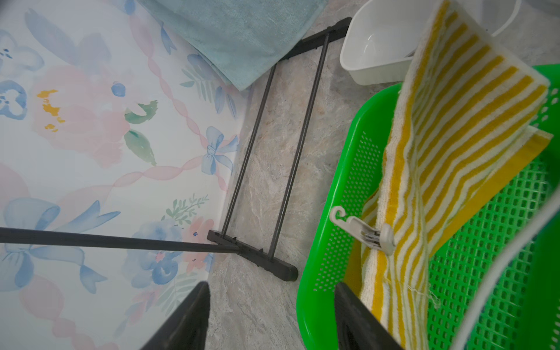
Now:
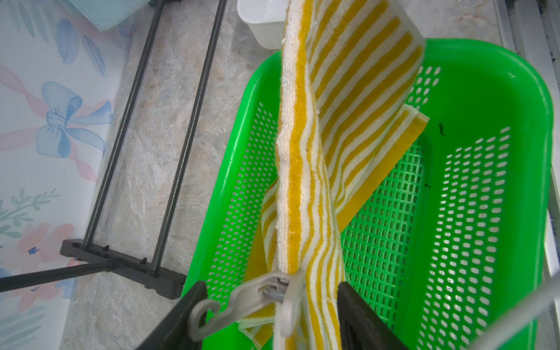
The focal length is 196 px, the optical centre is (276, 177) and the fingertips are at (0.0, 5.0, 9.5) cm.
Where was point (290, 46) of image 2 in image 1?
[404, 94]
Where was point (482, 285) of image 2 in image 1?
out of view
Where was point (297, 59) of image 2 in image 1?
[407, 101]
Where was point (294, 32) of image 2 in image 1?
[408, 86]
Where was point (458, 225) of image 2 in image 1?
out of view
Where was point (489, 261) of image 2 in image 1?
out of view
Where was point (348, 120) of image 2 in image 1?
[461, 148]
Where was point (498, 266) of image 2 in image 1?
out of view
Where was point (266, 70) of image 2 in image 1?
[372, 105]
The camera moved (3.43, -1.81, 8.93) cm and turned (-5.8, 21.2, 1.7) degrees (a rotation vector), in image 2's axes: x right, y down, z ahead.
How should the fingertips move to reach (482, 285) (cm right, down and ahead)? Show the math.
In image 1: out of view, so can't triangulate
Depth ≈ 15.2 cm
Right of the camera ≈ 16.1 cm
Down from the camera ≈ 7.8 cm
Offset = (right, down, depth) − fingertips = (16.1, 7.8, 15.2) − (0.0, 5.0, 9.5) = (16.1, 2.8, 5.7) cm
Would closing now pinch that exact spot? no
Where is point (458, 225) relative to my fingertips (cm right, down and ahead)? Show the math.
In image 1: out of view, so can't triangulate
Depth ≈ 19.0 cm
Right of the camera ≈ 17.7 cm
Down from the camera ≈ 4.3 cm
Offset = (right, down, depth) − fingertips = (17.7, 4.3, 19.0) − (0.0, 5.0, 9.5) = (17.7, -0.7, 9.5) cm
Would closing now pinch that exact spot? no
